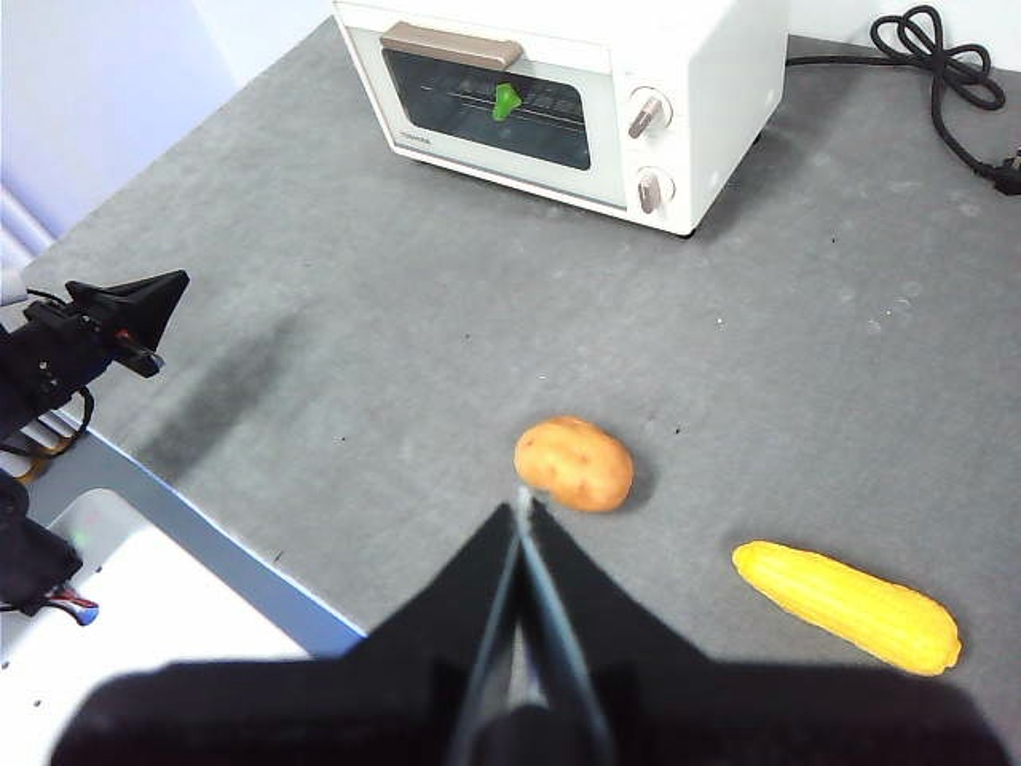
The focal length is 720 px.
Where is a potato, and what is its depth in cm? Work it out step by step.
Pixel: (565, 455)
Opposite edges: (522, 436), (629, 490)
Apparent size = sqrt((629 - 522)^2 + (490 - 436)^2) = 120 px
Physical size: about 8.7 cm
Depth = focal length * physical size / apparent size = 720 * 8.7 / 120 = 52.2 cm
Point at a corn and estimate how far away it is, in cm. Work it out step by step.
Pixel: (895, 623)
Opposite edges: (834, 632), (859, 572)
Apparent size = sqrt((859 - 834)^2 + (632 - 572)^2) = 65 px
Physical size: about 4.0 cm
Depth = focal length * physical size / apparent size = 720 * 4.0 / 65 = 44.3 cm
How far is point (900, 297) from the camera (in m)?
0.594
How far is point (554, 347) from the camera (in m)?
0.633
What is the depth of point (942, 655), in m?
0.414
